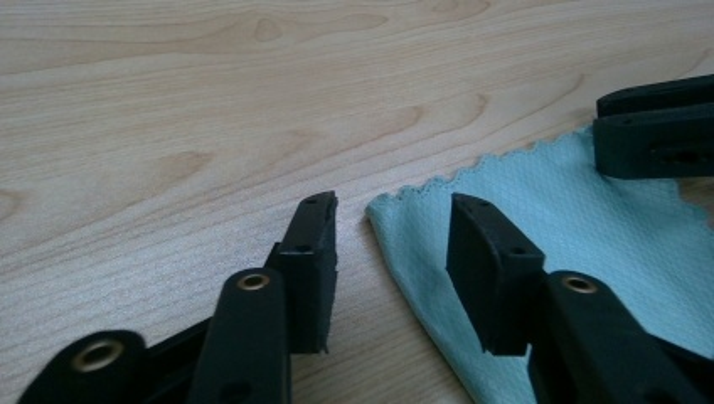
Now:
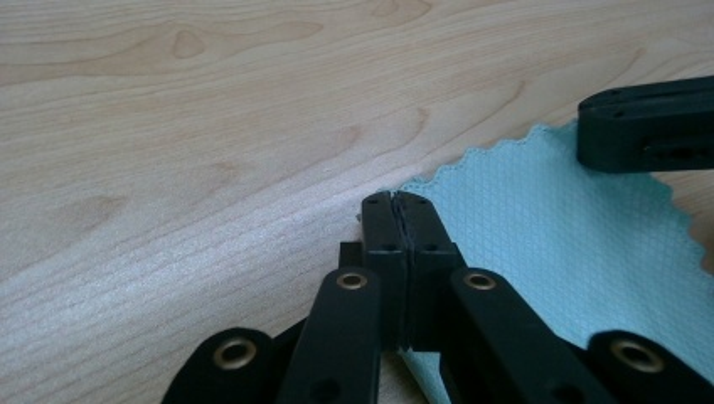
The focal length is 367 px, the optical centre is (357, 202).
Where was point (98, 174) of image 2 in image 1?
[190, 133]
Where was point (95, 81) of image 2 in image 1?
[189, 57]
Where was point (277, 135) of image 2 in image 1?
[346, 110]
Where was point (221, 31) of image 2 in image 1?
[296, 20]
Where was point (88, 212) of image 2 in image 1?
[181, 164]
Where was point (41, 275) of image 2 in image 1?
[142, 212]
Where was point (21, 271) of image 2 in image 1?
[126, 208]
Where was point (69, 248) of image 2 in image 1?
[165, 192]
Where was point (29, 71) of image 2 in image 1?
[137, 47]
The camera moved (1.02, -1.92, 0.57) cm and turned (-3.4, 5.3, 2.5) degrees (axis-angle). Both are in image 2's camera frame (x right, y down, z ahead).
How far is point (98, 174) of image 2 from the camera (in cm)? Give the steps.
Same point in image 1: (190, 133)
Lens distortion: small
Corrected for the turn = (190, 133) rotated by (3.4, -5.3, -2.5) degrees = (141, 115)
Disparity in y = 115 − 174 = -59 px
Pixels from centre = 115 − 202 = -87 px
Depth = (focal length × move down − pixels from centre × move ahead) ÷ disparity = (367 × (-1.92) − (-87) × 0.57) ÷ (-59) = (-704.64 − (-49.59)) ÷ (-59) = -655.05 ÷ (-59) = 11.1 cm
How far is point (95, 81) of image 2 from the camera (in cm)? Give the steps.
Same point in image 1: (189, 57)
Lens distortion: small
Corrected for the turn = (189, 57) rotated by (3.4, -5.3, -2.5) degrees = (134, 32)
Disparity in y = 32 − 81 = -49 px
Pixels from centre = 32 − 202 = -170 px
Depth = (focal length × move down − pixels from centre × move ahead) ÷ disparity = (367 × (-1.92) − (-170) × 0.57) ÷ (-49) = (-704.64 − (-96.9)) ÷ (-49) = -607.74 ÷ (-49) = 12.4 cm
